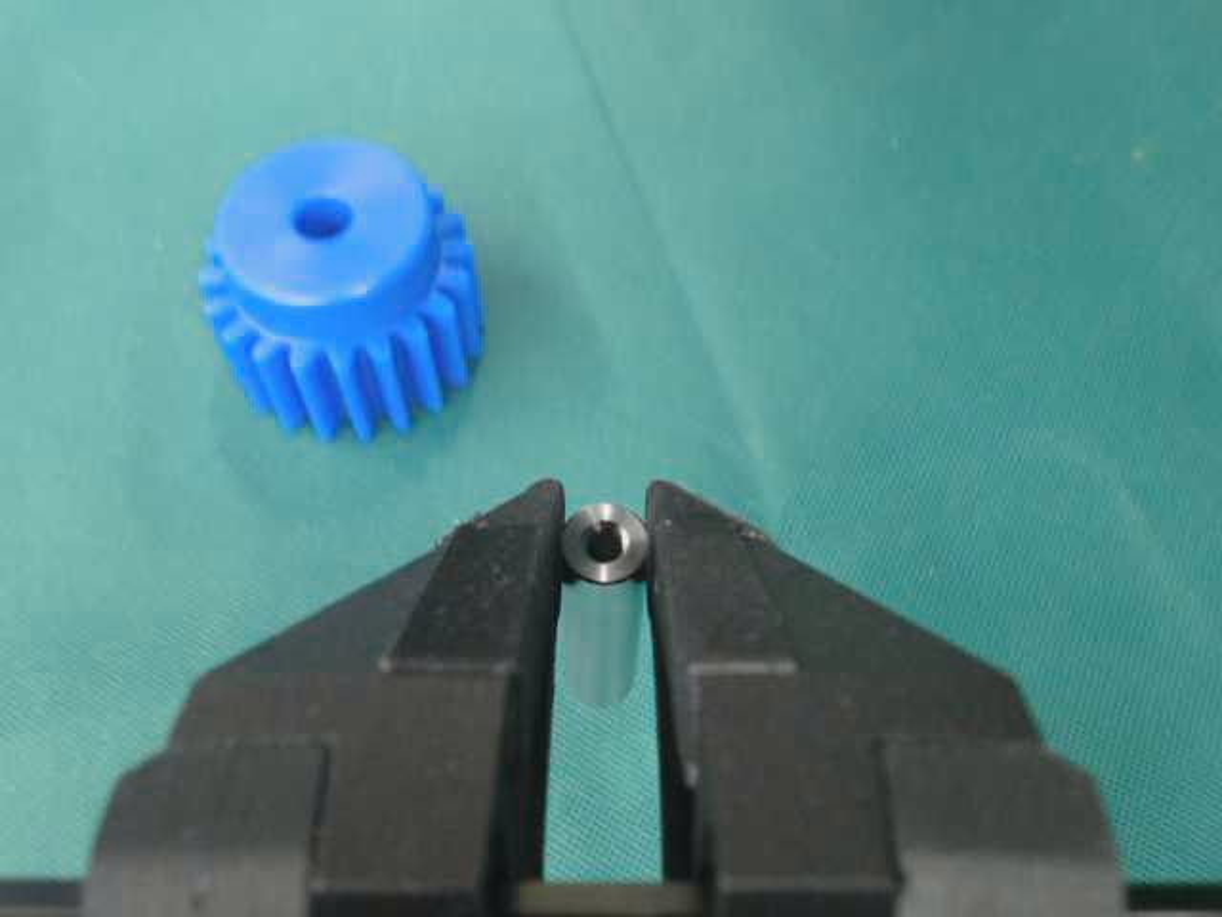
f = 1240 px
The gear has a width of 6.3 centimetres.
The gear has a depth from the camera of 27.3 centimetres.
